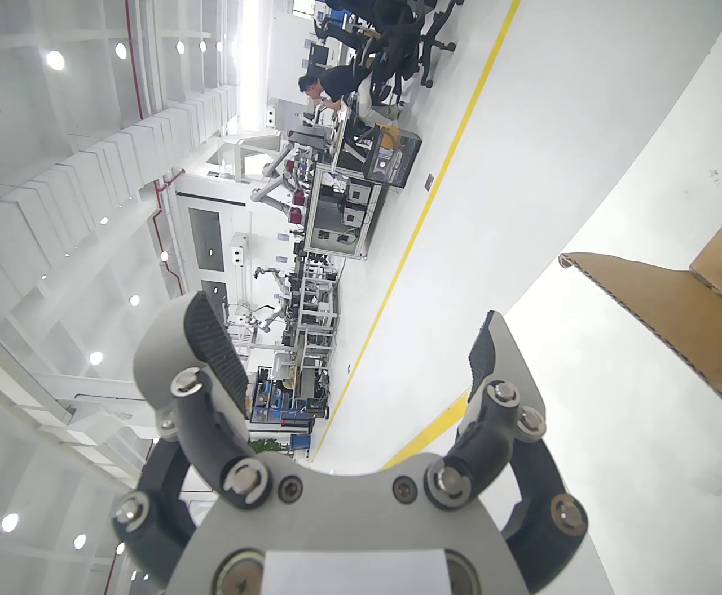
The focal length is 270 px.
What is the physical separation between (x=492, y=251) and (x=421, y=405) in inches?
46.19

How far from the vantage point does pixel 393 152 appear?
2.58m

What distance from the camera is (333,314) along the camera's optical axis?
17.140 ft

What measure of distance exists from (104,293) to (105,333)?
37.24 inches

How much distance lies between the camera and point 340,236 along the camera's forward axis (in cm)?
371.7

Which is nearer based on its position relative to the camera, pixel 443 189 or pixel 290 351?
pixel 443 189

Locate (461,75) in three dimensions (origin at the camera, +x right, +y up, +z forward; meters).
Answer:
(0.798, 1.663, 1.895)

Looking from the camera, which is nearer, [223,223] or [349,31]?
[349,31]

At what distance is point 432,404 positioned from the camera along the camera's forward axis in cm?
182.0

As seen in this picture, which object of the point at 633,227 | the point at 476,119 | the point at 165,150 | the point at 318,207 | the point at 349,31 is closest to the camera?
the point at 633,227

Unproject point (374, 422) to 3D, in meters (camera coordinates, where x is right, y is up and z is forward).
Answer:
(0.232, -1.268, 2.789)

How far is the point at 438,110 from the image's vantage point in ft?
7.20

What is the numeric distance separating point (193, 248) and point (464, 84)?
9331 millimetres

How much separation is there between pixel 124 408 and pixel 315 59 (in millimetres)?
7680

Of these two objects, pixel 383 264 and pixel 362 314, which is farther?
pixel 362 314

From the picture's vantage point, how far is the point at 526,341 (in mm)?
453

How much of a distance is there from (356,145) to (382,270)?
1.35m

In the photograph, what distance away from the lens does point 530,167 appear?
1.23 meters

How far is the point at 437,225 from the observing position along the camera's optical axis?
2013mm

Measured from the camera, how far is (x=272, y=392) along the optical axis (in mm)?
6522

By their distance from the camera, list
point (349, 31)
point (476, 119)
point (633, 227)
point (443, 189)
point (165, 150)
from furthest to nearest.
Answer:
point (165, 150) → point (349, 31) → point (443, 189) → point (476, 119) → point (633, 227)

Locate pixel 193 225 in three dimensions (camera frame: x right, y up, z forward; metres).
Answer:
(-5.147, 2.460, 8.587)

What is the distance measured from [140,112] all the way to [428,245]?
7.05 meters
